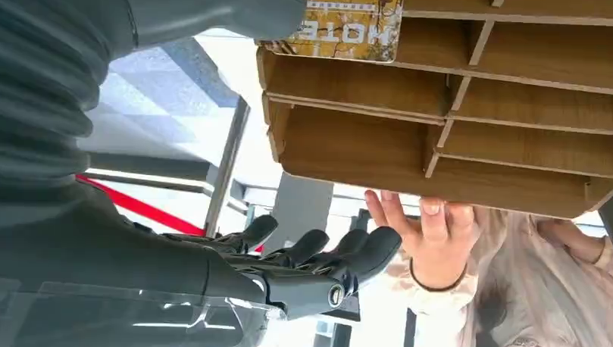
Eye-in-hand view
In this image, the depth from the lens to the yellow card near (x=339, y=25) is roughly 13.9 centimeters.
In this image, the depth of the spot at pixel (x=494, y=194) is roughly 20.5 centimeters.
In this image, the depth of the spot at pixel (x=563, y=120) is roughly 16.1 centimeters.
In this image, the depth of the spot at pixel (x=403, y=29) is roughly 15.9 centimeters.
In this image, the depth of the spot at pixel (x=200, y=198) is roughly 335.1 centimeters.
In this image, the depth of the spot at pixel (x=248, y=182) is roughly 370.1 centimeters.
